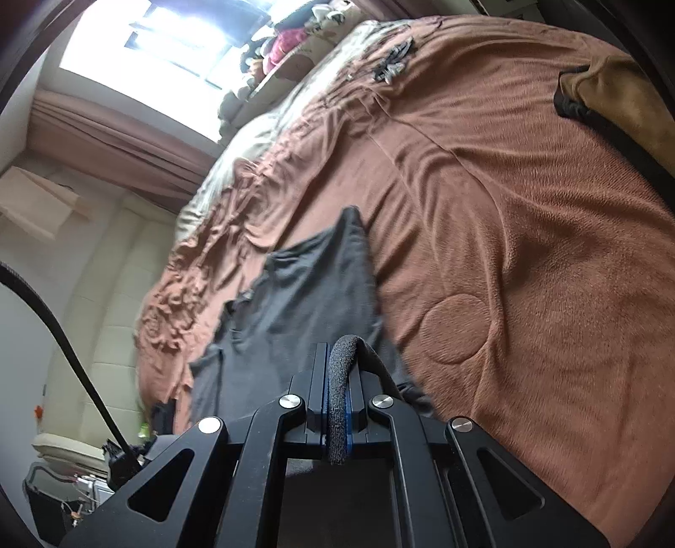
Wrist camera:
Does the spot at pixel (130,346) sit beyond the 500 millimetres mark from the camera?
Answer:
yes
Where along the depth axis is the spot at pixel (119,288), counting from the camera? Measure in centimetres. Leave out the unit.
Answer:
112.7
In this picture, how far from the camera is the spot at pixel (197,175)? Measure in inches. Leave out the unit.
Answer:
54.9
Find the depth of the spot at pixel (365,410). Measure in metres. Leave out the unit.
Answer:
0.081
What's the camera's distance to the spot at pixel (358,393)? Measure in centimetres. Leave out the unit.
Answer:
8.7
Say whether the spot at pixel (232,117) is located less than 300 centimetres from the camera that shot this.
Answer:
yes
